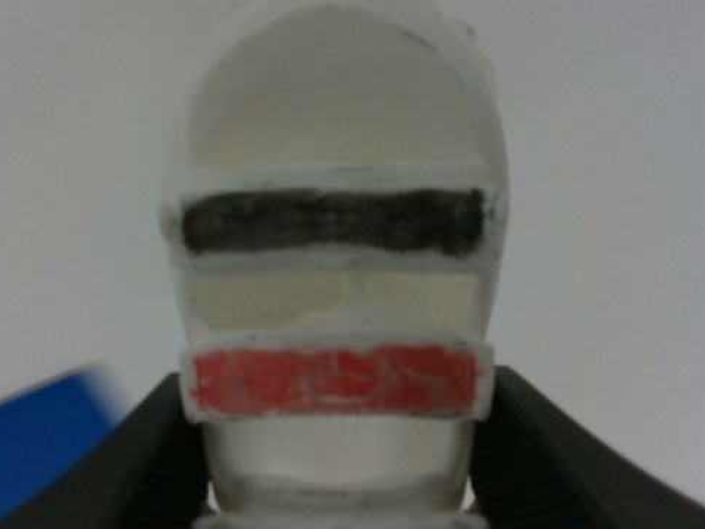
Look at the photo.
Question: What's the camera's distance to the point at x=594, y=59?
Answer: roughly 7.8 inches

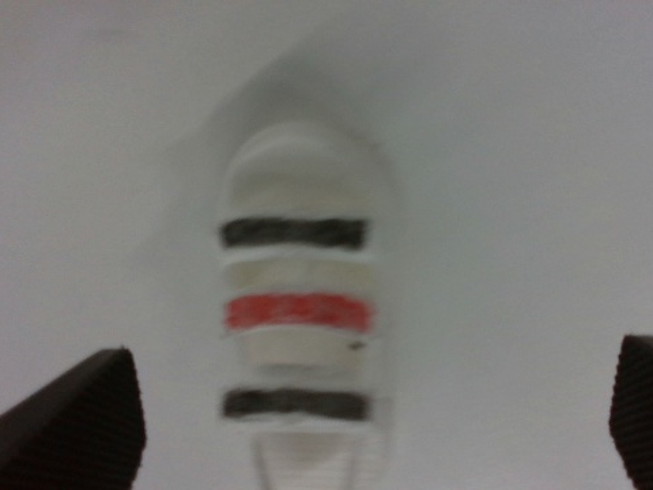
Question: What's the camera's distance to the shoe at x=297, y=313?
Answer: roughly 6.4 inches

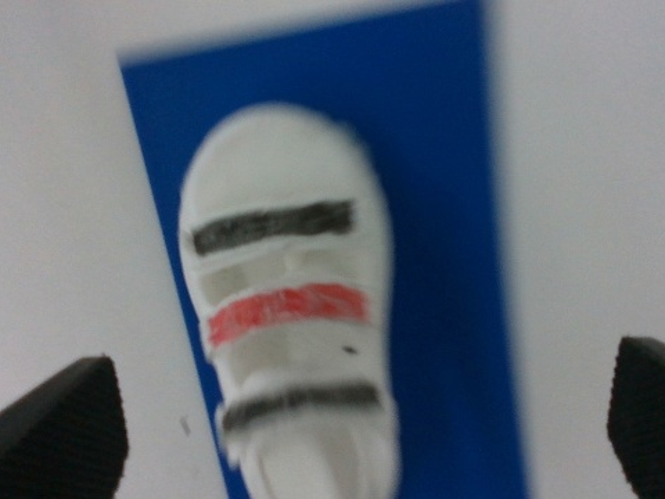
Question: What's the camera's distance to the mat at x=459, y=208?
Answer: roughly 8.3 inches

